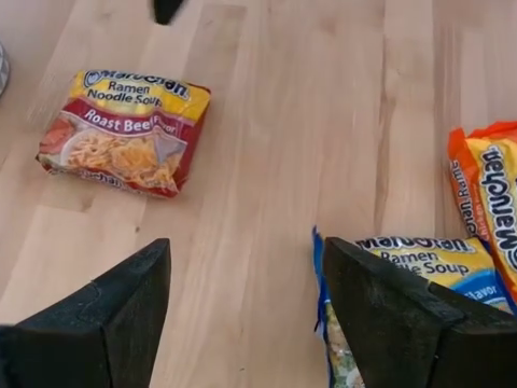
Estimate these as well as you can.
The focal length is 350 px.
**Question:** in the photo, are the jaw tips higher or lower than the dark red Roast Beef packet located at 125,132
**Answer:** lower

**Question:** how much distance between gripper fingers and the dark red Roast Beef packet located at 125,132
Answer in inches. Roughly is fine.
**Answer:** 8 in

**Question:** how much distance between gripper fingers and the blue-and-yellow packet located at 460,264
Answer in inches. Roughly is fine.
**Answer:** 8 in

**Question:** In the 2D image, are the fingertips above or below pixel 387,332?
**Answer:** above

